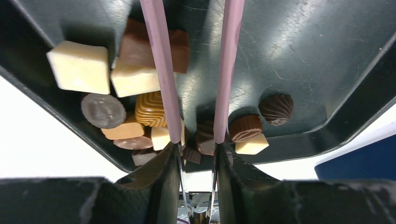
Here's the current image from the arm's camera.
[INFO] the ribbed dark round at (276, 109) lateral offset from jaws: Right: 2.6 inches.
[INFO] range to the ribbed dark round at (276, 109): 6.6 inches.
